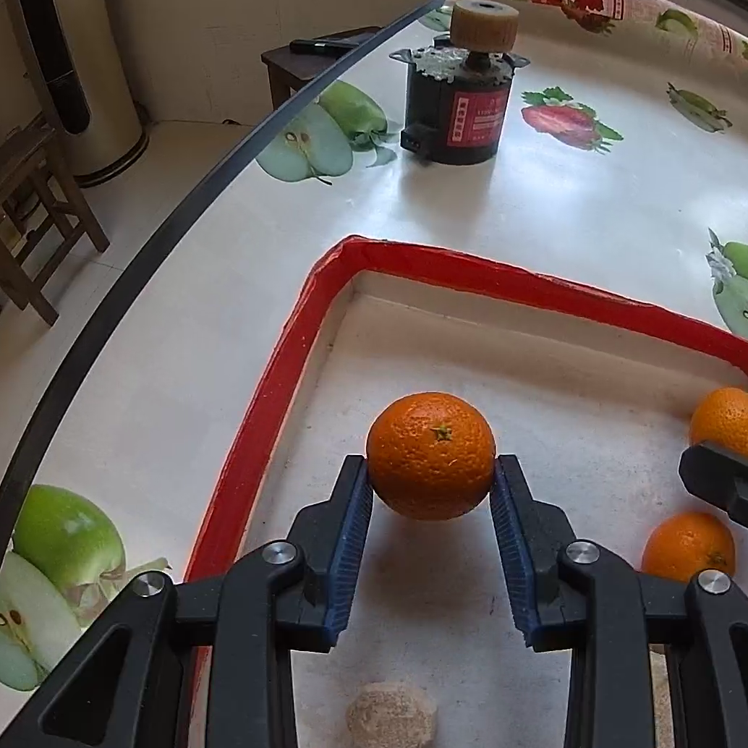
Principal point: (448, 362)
Prompt: With the camera at the origin and axes x forward, y right, z down, what are the coordinates of the beige chunk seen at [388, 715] in mm?
Response: (90, -11, 97)

